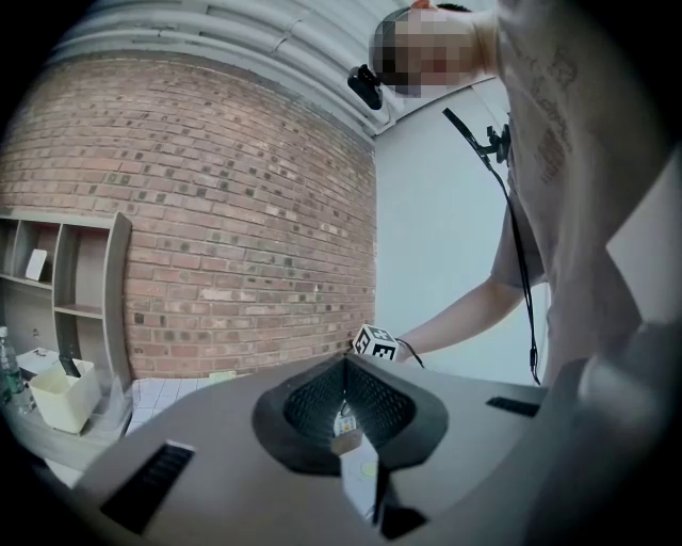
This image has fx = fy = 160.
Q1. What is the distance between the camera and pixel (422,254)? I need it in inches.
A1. Approximately 38.4 inches

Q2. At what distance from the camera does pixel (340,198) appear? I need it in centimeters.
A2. Approximately 101.1 centimeters

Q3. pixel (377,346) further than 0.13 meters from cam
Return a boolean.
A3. True

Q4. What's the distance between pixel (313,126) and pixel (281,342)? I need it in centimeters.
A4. Approximately 137.4 centimeters

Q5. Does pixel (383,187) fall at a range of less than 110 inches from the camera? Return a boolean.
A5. True

